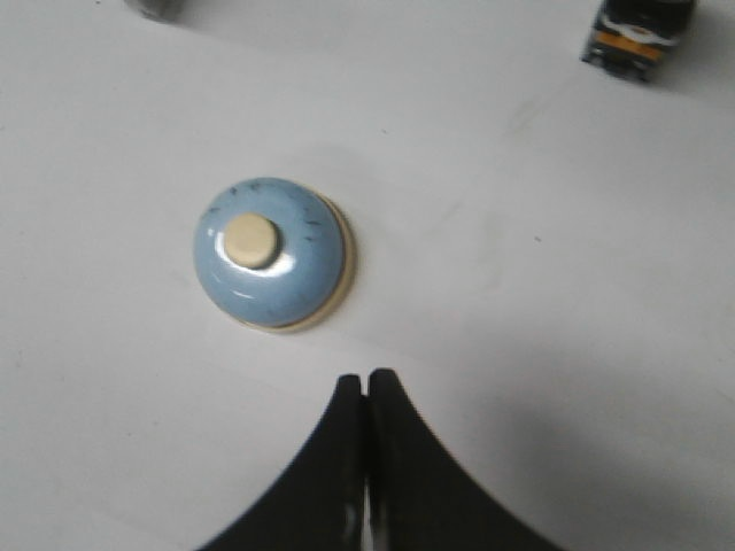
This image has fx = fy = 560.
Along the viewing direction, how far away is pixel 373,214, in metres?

0.245 m

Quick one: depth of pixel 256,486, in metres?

0.232 m

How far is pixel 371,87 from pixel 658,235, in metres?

0.136 m

